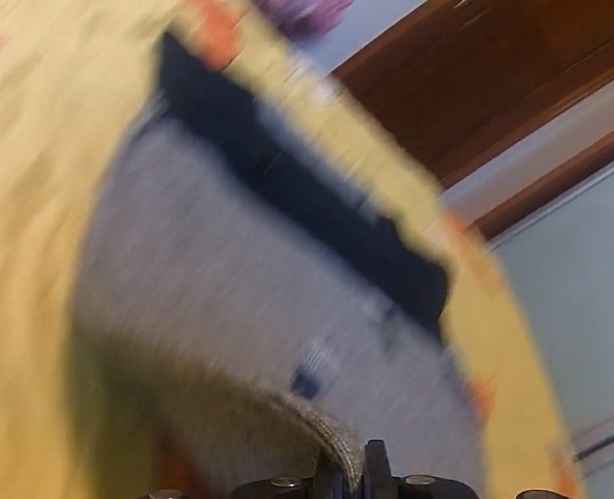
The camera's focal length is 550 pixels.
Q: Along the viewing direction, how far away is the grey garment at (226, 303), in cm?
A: That's 33.5 centimetres.
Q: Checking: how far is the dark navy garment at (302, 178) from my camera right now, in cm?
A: The dark navy garment at (302, 178) sits about 49.1 centimetres away.
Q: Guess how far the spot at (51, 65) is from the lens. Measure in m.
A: About 0.327 metres.
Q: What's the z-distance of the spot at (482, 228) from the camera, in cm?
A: That's 167.6 centimetres.
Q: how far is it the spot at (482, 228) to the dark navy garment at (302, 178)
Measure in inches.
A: About 51.5 inches, straight-line.
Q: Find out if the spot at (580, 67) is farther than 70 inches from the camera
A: Yes
